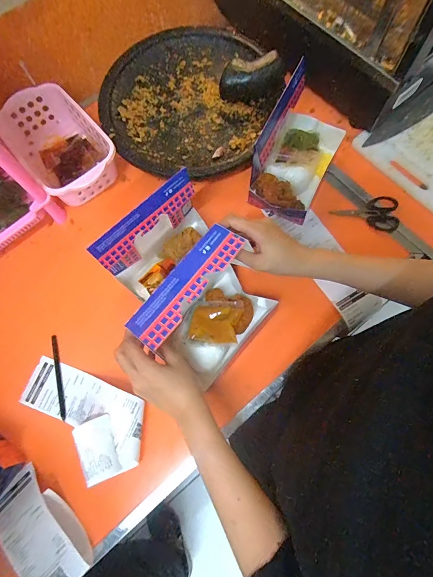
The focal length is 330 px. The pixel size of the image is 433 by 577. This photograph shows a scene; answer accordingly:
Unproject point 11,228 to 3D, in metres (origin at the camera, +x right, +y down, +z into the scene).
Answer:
(-0.364, -0.106, 0.584)

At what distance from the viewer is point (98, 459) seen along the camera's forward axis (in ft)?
1.482

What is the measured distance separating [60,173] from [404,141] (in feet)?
2.157

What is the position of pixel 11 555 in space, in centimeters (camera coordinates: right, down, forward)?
(-27.5, 35.8, 44.2)

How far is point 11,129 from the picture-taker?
2.079 ft

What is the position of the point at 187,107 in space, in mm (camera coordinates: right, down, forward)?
(-57, -359, 655)

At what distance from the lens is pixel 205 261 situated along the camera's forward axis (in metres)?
0.414

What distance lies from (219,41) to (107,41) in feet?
0.875

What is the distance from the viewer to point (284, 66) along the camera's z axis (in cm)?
59.6

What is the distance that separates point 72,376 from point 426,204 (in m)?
0.684

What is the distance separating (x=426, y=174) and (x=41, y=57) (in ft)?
2.646

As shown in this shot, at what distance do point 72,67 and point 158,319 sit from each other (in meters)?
0.678

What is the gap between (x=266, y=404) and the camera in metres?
0.511

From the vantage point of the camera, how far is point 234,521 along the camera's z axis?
0.333 m

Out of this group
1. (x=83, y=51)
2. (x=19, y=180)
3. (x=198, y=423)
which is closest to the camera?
(x=198, y=423)

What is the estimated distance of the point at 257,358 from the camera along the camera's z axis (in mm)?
556

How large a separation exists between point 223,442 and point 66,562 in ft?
0.954

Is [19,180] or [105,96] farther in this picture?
[105,96]

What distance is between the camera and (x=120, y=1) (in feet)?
2.318

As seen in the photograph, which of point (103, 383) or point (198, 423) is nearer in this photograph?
point (198, 423)

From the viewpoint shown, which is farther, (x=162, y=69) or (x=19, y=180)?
(x=162, y=69)

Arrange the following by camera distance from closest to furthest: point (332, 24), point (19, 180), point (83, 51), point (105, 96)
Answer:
1. point (19, 180)
2. point (332, 24)
3. point (105, 96)
4. point (83, 51)

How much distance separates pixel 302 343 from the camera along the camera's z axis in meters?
0.557
